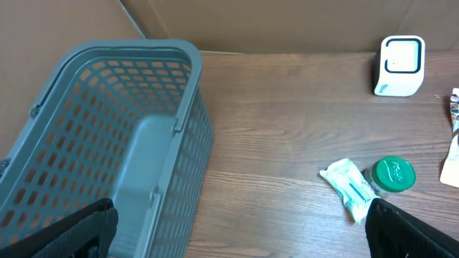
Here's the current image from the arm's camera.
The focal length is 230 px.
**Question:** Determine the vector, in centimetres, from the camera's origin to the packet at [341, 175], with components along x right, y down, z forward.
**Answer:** (24.9, 10.2, 51.8)

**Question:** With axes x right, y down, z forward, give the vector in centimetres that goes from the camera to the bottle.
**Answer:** (29.8, 8.7, 43.1)

